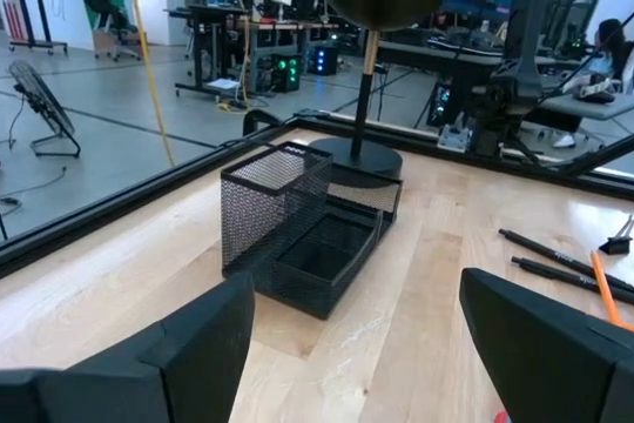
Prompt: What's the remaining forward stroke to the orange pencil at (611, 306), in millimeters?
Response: 200 millimeters along the approach axis.

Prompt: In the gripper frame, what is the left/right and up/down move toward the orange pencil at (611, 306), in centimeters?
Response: You'd move 25.6 centimeters right and 14.0 centimeters down.

